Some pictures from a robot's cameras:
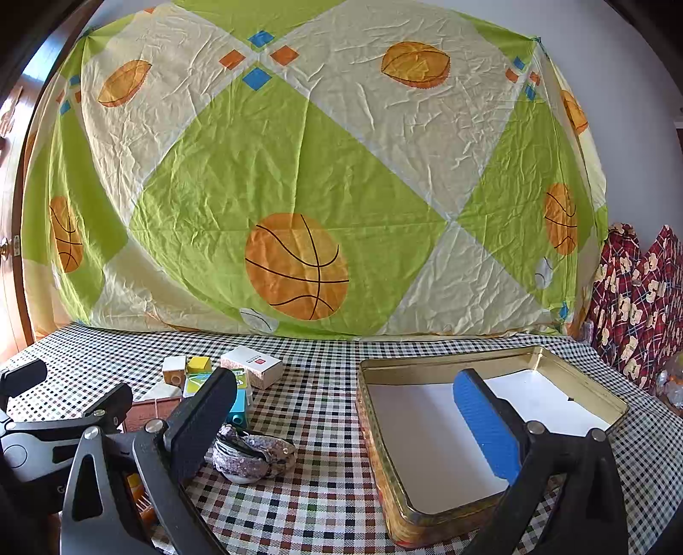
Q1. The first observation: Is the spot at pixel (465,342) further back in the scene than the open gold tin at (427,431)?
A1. yes

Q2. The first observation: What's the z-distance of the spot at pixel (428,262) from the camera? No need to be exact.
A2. 40cm

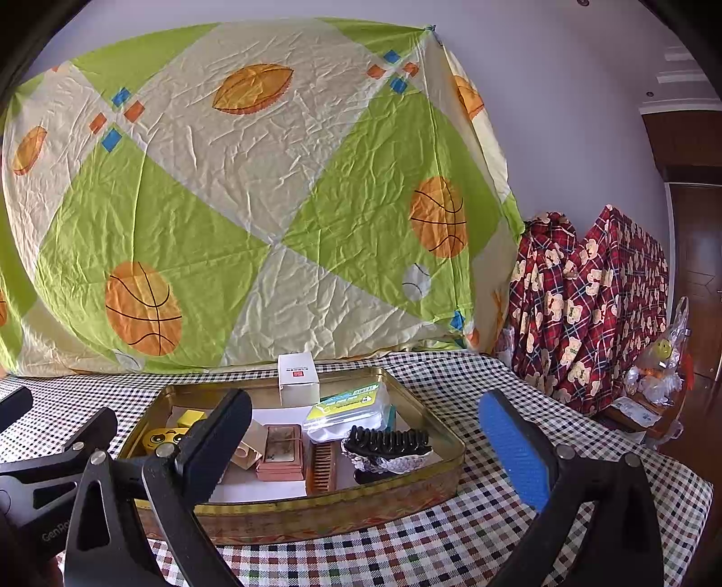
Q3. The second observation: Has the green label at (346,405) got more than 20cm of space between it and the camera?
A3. yes

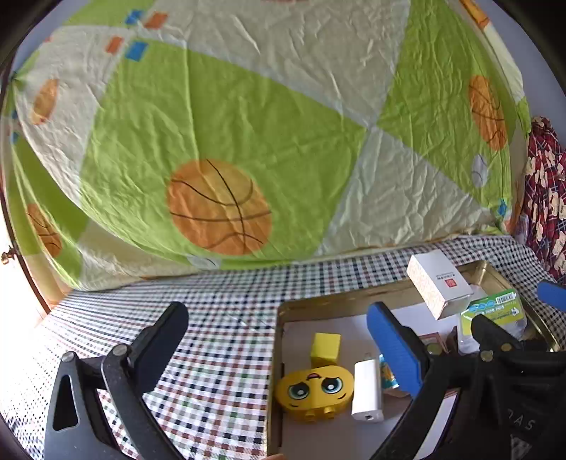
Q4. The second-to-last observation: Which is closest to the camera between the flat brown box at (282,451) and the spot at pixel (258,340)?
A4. the flat brown box at (282,451)

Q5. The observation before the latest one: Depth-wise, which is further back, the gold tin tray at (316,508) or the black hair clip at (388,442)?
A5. the black hair clip

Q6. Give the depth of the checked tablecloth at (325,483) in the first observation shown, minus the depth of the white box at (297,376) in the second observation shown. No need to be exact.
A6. -10cm

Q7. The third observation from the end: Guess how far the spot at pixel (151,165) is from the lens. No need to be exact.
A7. 30cm

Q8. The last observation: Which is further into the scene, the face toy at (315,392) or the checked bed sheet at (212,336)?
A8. the checked bed sheet

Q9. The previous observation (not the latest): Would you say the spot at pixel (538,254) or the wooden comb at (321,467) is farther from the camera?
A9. the spot at pixel (538,254)

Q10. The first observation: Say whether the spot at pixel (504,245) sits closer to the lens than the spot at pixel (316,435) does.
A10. no

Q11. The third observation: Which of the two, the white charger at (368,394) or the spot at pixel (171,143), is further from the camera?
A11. the spot at pixel (171,143)

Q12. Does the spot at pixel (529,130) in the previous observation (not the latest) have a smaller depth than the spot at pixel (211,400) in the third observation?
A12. no

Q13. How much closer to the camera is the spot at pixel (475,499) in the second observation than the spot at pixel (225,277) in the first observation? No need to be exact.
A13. 19cm

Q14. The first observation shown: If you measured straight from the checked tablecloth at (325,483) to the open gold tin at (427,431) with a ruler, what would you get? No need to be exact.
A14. 11cm

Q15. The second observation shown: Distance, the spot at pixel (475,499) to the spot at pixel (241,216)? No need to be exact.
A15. 47cm

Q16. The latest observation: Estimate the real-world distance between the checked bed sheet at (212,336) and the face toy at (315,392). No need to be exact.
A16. 17cm

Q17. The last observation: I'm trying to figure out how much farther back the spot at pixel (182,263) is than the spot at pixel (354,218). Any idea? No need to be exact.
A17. 8cm

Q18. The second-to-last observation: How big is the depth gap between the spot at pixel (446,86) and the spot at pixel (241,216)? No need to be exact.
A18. 8cm

